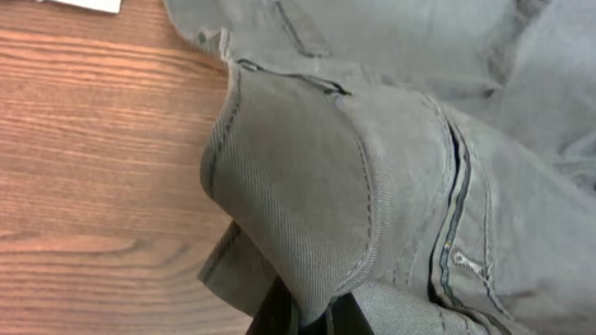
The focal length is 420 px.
- point column 420, row 22 camera range: 37 centimeters
- real distance point column 115, row 143 to point column 107, row 88: 5 centimeters
- straight-line distance point column 313, row 13 to point column 162, row 1: 13 centimeters
- 3D distance between point column 531, row 24 and point column 303, row 41: 21 centimeters
- point column 107, row 88 camera distance: 35 centimeters
